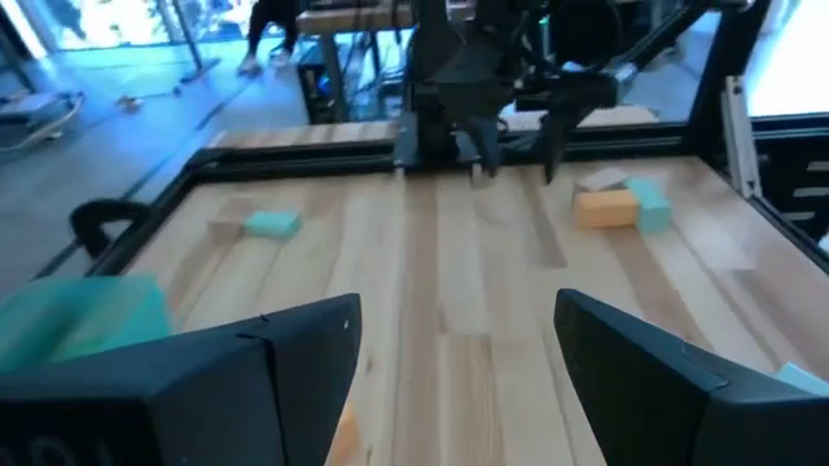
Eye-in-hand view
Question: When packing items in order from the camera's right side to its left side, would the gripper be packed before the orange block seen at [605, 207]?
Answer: no

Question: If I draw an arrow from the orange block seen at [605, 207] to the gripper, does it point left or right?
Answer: left

